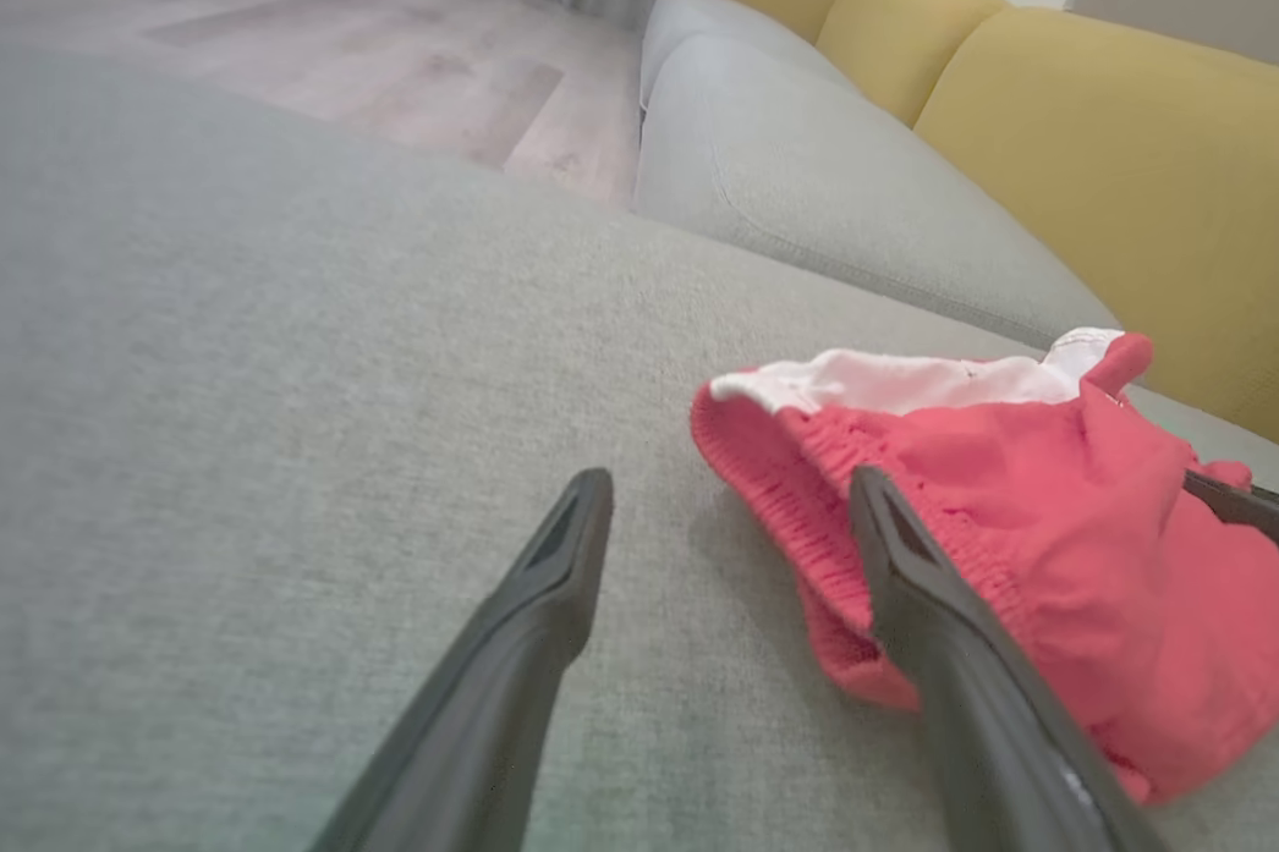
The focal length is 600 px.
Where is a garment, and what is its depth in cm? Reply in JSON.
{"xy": [1147, 597], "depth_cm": 13.0}
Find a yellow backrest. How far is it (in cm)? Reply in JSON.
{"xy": [1272, 212], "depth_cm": 62.8}
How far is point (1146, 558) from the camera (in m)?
0.138
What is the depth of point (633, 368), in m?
0.199
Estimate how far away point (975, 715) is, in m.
0.066
